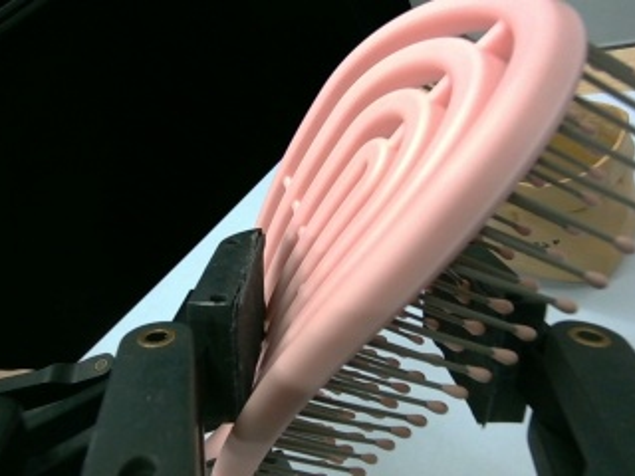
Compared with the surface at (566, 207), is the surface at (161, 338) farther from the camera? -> no
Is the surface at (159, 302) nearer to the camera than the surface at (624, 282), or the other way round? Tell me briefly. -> The surface at (624, 282) is closest.
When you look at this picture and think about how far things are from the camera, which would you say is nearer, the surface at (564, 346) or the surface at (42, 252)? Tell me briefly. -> The surface at (564, 346) sits closer.
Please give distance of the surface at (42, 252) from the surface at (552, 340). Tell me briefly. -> I'd say 1.202 metres.
